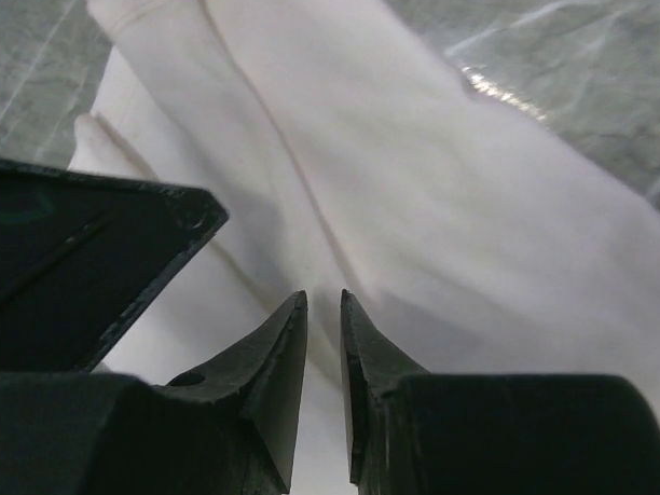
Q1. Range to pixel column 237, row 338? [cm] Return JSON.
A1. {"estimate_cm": 20}

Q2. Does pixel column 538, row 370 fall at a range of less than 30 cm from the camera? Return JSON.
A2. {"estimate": true}

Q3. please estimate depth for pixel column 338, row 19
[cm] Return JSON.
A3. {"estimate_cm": 15}

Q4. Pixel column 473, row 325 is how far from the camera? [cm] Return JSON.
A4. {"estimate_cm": 15}

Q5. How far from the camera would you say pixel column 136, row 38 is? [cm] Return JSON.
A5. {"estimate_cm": 17}

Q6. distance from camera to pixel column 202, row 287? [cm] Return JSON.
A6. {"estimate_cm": 20}

